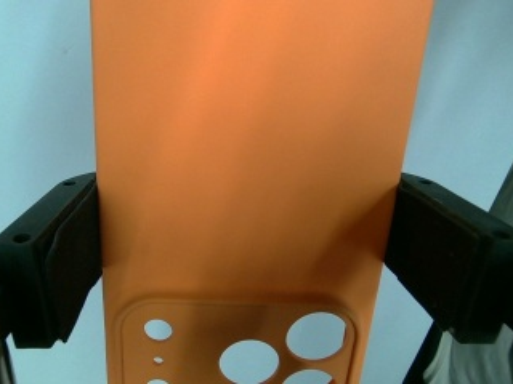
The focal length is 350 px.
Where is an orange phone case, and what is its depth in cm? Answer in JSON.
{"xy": [255, 90], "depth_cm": 7.5}
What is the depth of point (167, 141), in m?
0.08
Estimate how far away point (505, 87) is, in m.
0.20
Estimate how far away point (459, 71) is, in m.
0.20
